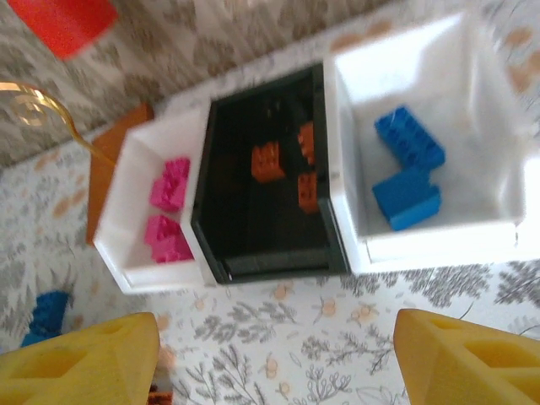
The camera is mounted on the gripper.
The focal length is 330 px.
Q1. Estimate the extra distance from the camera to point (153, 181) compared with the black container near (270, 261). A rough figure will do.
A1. 13 cm.

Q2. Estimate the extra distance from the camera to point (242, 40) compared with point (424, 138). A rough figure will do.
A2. 19 cm.

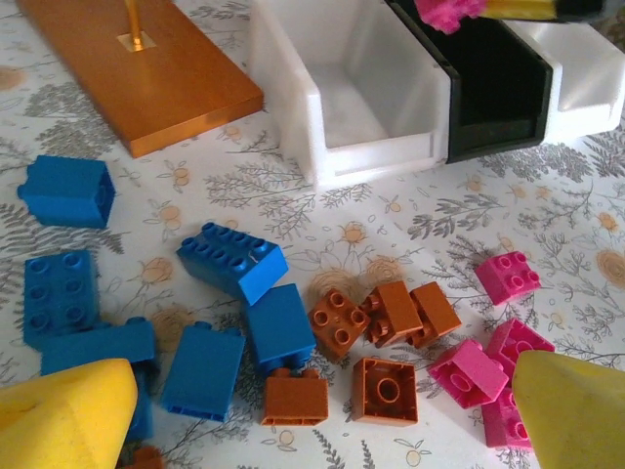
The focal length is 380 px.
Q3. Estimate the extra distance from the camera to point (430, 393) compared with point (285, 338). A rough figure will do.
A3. 3 cm.

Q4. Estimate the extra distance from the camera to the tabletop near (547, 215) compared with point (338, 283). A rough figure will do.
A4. 8 cm.

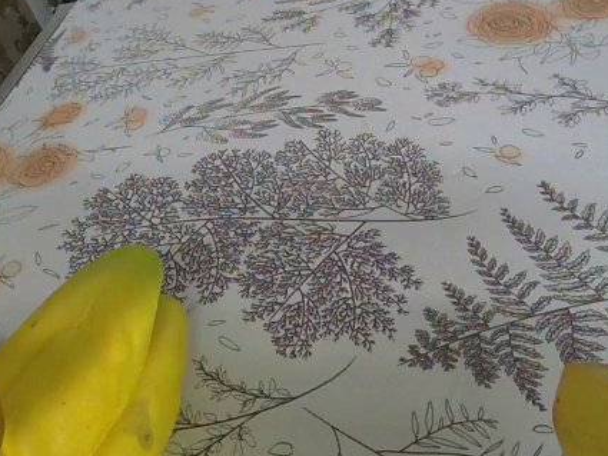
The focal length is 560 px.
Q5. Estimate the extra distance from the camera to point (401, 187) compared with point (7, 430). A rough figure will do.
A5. 11 cm.

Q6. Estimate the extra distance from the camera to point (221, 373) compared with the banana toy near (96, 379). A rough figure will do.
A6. 5 cm.

